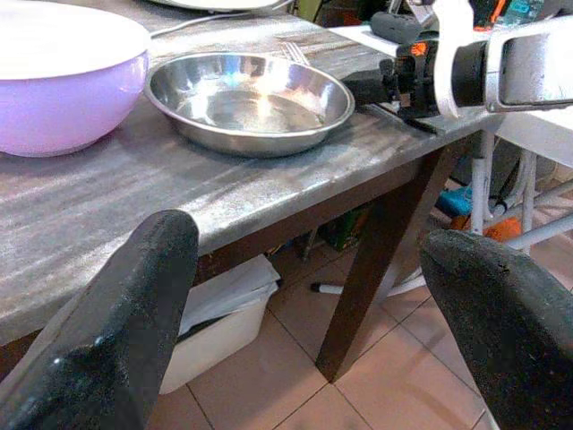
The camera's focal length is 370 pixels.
greater camera distance (pixel <339, 388>, pixel <99, 170>): pixel <339, 388>
sensor-to-pixel <501, 53> distance (millimetres): 249
depth reading for pixel <351, 142> (millimetres): 281
3D dist pixel <318, 392> to pixel <445, 374> (millimetres): 340
sensor-to-pixel <89, 200> distance (millimetres): 197
camera range to pixel <445, 374> (millimetres): 926
